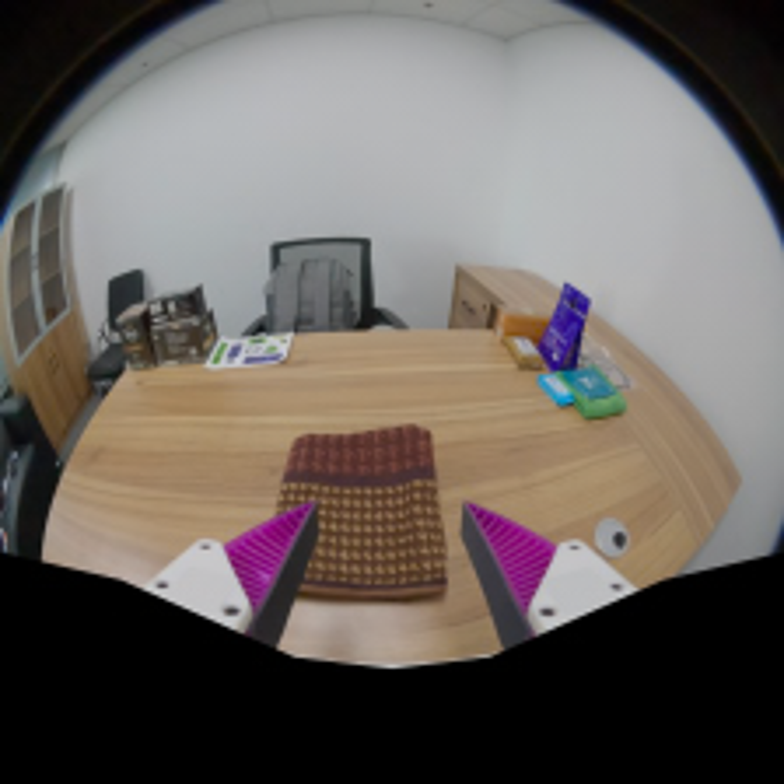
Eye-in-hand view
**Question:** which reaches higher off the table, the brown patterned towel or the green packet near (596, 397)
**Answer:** brown patterned towel

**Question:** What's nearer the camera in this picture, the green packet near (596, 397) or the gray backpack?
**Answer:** green packet

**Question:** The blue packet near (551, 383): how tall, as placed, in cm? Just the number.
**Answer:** 2.1

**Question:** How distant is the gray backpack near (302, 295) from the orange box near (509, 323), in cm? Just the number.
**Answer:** 70.5

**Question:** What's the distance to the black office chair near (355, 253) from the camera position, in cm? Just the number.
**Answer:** 114.9

